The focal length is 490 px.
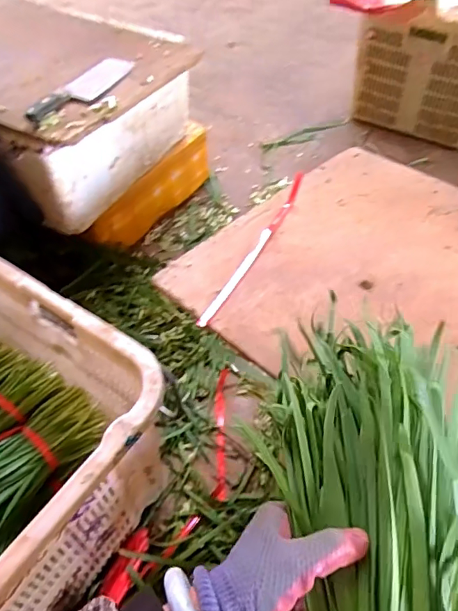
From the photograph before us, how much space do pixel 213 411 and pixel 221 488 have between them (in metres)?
0.15

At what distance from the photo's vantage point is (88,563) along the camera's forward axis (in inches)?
27.26

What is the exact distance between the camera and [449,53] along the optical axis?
1.32m

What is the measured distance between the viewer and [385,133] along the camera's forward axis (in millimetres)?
1602

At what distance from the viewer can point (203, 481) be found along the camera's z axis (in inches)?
34.70

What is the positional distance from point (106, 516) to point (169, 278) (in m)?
0.34

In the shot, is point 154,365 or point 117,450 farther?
point 154,365

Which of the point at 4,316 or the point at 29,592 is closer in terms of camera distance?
the point at 29,592

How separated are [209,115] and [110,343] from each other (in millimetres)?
1215

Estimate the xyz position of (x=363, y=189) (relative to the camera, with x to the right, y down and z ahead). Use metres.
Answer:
(0.234, -0.201, 0.849)

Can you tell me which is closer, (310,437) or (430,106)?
(310,437)

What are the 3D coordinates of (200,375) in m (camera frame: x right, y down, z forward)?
(-0.058, 0.143, 1.003)

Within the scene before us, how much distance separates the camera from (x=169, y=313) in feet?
3.51

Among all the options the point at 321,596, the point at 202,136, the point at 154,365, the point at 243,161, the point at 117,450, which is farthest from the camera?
the point at 243,161

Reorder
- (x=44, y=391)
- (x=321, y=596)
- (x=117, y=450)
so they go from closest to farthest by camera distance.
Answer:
(x=321, y=596), (x=117, y=450), (x=44, y=391)

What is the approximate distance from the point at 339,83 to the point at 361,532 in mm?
1688

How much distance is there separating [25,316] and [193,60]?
2.190 ft

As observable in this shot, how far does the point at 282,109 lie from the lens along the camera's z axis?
1.65 metres

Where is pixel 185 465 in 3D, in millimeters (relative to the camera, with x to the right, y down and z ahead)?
(-80, 296, 901)

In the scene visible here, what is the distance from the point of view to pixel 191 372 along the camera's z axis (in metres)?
1.01

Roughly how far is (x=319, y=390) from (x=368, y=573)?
0.14 metres

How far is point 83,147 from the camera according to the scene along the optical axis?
0.95 meters

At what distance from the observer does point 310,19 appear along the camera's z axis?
224.7 centimetres
